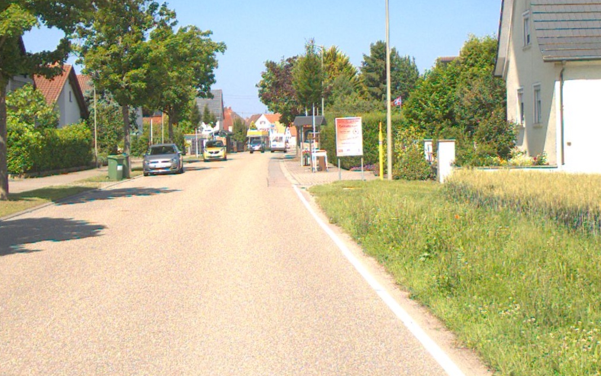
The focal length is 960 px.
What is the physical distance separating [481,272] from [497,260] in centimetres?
62

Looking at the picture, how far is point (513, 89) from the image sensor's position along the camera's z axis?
39258 millimetres

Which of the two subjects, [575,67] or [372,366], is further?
[575,67]

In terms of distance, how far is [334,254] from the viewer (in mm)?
13342

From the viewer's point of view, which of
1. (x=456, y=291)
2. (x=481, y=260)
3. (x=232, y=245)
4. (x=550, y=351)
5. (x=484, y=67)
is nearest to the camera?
(x=550, y=351)

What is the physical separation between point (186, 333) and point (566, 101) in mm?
27668

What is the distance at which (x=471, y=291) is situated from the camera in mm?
8864

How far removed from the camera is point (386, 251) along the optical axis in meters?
13.1

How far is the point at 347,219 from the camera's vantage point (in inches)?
692

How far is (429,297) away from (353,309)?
2.70 feet

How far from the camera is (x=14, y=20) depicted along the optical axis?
71.5ft

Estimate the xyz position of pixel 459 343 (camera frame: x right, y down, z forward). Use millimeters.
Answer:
(1224, 1135, 7482)

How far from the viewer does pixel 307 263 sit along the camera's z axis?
12056mm

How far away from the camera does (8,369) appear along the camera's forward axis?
20.9ft

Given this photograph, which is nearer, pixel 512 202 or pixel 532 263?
pixel 532 263

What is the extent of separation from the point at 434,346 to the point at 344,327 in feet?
3.22

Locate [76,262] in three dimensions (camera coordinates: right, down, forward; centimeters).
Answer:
(-288, 91, 1224)

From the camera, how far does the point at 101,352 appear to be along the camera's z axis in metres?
6.88

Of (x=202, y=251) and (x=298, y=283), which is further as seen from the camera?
(x=202, y=251)

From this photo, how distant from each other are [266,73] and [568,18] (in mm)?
45118

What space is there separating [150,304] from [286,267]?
304cm

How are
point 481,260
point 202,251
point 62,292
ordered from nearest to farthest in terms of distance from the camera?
point 62,292 → point 481,260 → point 202,251

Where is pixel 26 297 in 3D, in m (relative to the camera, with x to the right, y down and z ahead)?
(-2.75, 1.04, 9.54)
